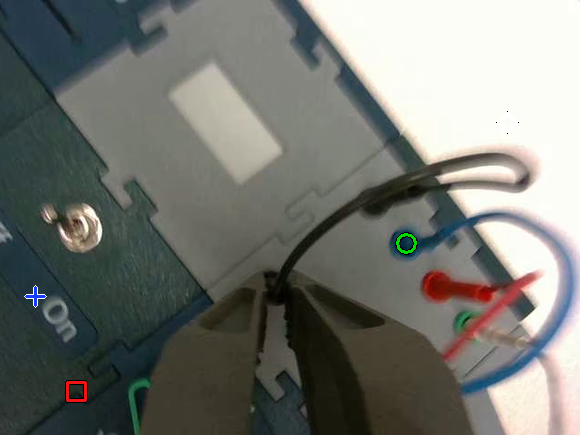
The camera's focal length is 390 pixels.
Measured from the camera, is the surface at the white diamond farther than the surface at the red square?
Yes.
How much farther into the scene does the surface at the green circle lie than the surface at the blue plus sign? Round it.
About 3 centimetres.
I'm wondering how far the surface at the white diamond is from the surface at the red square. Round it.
About 22 centimetres.
